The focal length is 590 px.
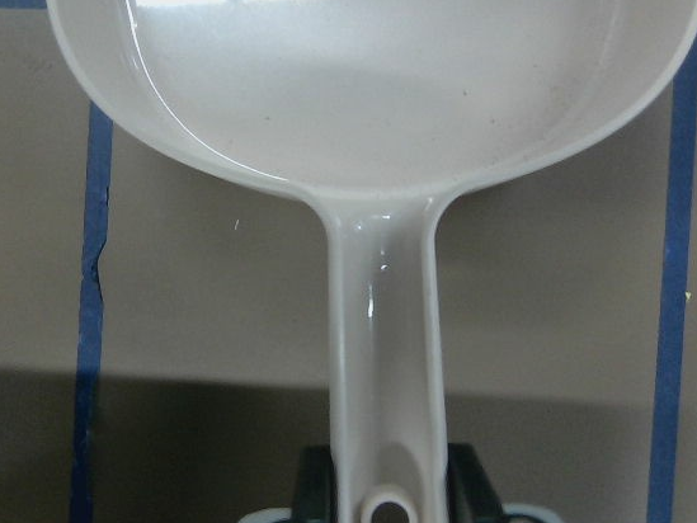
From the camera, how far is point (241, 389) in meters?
0.24

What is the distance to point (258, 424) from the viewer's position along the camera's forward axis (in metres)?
0.24

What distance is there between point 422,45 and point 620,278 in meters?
0.12

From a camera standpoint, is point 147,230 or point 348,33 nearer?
point 348,33

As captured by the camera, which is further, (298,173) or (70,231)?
(70,231)

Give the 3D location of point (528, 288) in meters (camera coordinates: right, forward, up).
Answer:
(0.073, 0.241, -0.011)

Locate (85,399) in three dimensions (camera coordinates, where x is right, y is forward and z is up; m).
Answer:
(-0.111, 0.247, -0.058)

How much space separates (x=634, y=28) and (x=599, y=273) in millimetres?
92

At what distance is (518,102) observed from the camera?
223 millimetres

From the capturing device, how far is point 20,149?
24.9cm

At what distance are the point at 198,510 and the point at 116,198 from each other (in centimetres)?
13.6

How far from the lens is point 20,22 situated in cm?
24.9

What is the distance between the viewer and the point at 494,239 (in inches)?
9.50

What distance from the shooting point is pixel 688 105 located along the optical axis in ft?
0.78

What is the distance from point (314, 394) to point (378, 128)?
0.11 meters

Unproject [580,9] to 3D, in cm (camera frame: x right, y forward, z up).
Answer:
(8.6, 22.1, 9.4)

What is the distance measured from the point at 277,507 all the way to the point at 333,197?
5.62 inches

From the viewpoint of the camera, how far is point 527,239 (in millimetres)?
241

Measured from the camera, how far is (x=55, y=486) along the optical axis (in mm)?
248

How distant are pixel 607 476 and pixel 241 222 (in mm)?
182
